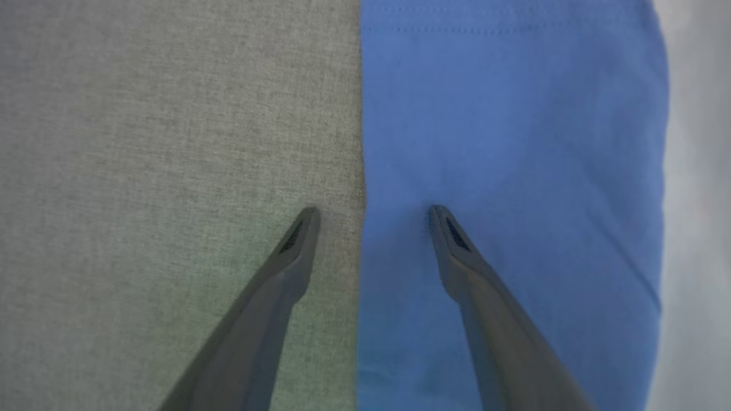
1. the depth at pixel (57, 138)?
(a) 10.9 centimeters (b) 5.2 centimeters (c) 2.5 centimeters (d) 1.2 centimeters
a
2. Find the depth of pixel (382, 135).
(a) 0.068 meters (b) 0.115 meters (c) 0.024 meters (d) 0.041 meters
b
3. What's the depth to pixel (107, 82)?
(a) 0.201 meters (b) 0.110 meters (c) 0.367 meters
b
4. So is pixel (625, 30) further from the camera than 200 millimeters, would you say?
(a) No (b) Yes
a
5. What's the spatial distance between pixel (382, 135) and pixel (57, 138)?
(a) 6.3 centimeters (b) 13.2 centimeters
b
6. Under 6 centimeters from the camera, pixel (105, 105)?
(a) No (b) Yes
a
